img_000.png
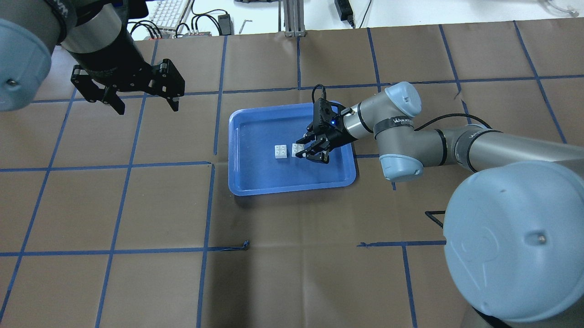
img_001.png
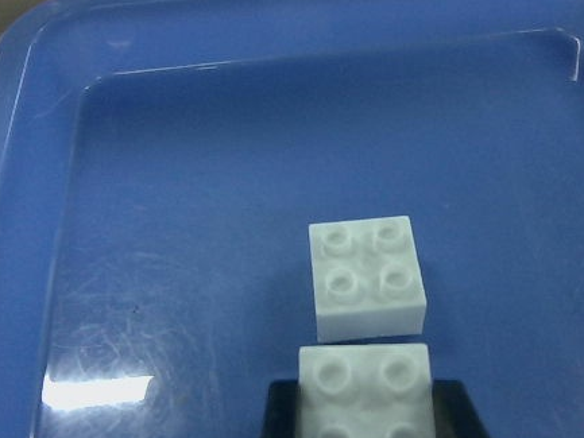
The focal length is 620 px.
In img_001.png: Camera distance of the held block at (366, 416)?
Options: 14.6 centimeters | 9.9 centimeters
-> 14.6 centimeters
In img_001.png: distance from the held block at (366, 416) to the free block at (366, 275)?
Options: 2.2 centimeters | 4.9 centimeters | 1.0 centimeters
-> 4.9 centimeters
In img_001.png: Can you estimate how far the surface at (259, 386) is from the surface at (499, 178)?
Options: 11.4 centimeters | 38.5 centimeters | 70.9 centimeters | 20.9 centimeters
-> 11.4 centimeters
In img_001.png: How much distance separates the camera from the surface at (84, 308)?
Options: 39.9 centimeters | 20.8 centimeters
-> 20.8 centimeters
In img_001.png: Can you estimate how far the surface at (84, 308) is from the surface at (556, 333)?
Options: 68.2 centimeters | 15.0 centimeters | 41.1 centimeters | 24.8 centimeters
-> 15.0 centimeters
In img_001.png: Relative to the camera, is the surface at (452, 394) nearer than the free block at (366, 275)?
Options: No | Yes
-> Yes
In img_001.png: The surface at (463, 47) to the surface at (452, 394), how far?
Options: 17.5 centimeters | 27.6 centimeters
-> 17.5 centimeters
